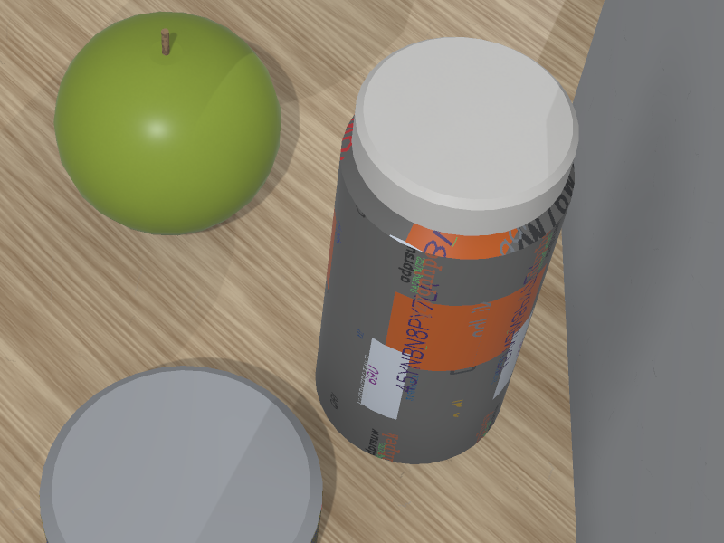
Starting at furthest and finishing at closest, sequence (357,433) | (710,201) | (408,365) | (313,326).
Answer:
(313,326) > (357,433) > (408,365) > (710,201)

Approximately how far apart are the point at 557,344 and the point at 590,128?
0.08 metres

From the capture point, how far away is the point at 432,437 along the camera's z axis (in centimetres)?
46.0

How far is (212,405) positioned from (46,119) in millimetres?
162

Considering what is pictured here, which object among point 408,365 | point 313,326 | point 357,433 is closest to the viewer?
point 408,365

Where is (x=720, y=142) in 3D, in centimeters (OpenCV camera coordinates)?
(8.6, -3.1, 34.4)

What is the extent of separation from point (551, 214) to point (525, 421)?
5.04 inches

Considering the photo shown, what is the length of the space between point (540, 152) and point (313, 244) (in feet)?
0.55

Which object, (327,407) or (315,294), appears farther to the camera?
(315,294)

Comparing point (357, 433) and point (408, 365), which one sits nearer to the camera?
point (408, 365)

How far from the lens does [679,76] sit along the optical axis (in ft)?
1.27

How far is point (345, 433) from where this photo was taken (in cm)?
47.6

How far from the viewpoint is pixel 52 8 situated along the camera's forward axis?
1.913ft

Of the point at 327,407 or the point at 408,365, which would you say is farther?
the point at 327,407

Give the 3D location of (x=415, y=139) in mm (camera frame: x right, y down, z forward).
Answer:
(14, -34, 372)

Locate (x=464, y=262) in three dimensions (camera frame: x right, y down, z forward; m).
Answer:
(0.027, -0.002, 0.378)

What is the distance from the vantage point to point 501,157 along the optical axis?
1.218 ft

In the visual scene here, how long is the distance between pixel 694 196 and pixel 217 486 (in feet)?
0.55

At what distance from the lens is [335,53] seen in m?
0.58

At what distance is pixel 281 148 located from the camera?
0.55 m

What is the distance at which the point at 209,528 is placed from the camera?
424 mm

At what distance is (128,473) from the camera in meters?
0.43
